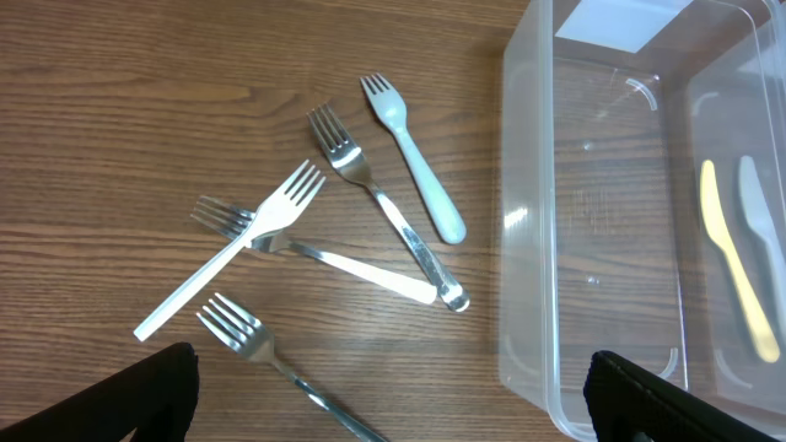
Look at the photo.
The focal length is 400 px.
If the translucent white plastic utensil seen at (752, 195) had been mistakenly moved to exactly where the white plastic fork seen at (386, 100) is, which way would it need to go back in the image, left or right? right
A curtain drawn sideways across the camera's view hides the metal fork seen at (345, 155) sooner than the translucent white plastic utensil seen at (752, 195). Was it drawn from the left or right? left
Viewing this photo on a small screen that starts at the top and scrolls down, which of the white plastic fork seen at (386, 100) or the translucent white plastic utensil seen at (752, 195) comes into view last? the translucent white plastic utensil
